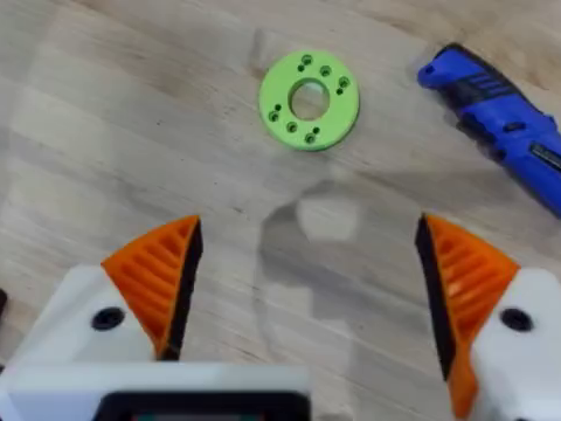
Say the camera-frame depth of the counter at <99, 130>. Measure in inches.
16.6in.
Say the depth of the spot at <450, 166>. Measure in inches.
15.2in.
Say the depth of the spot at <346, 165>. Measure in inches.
15.6in.
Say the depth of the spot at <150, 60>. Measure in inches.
16.2in.
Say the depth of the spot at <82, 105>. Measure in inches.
16.6in.
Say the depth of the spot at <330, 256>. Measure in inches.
15.9in.
